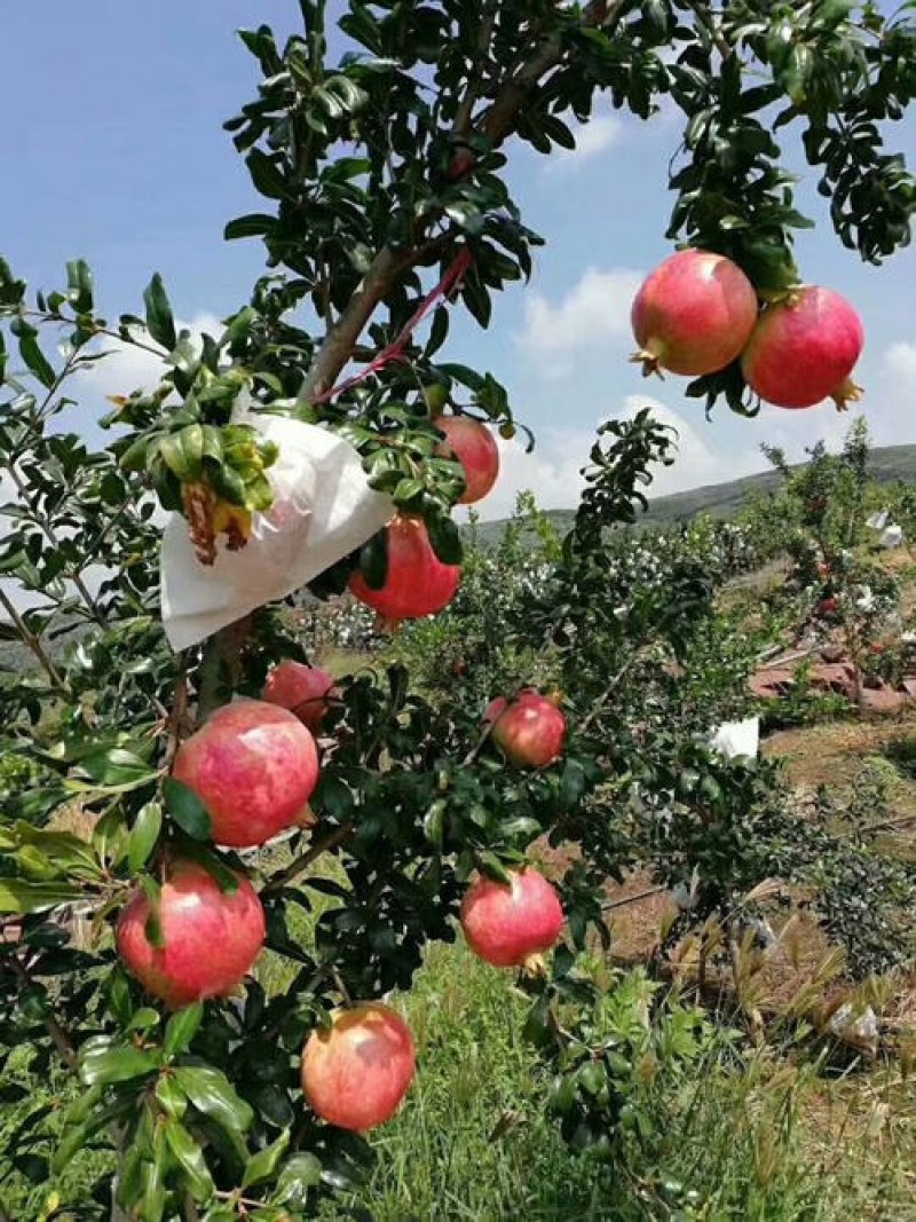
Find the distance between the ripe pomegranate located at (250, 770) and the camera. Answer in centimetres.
101.5 centimetres

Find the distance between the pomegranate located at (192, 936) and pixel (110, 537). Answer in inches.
19.2 inches

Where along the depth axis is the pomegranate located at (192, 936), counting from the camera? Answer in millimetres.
1004 millimetres

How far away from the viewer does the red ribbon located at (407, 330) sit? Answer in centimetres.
111.9 centimetres

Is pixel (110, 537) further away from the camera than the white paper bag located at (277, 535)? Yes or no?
yes

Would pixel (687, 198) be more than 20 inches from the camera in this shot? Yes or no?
yes

